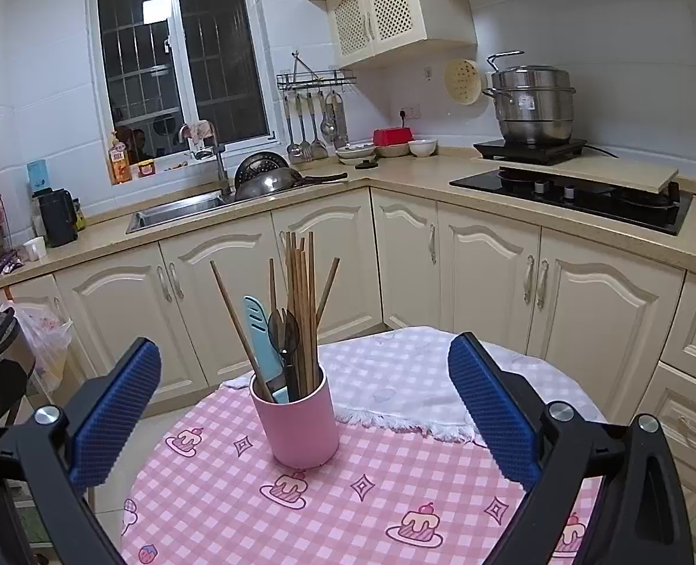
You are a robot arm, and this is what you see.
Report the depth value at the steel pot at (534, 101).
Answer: Looks like 868 millimeters.
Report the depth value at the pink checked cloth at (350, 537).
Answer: Looks like 287 millimeters.
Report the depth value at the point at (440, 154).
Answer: Looks like 1781 millimeters.
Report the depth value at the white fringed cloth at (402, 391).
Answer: Looks like 468 millimeters.
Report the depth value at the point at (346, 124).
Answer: Looks like 1900 millimeters.
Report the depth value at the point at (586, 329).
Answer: Looks like 757 millimeters.
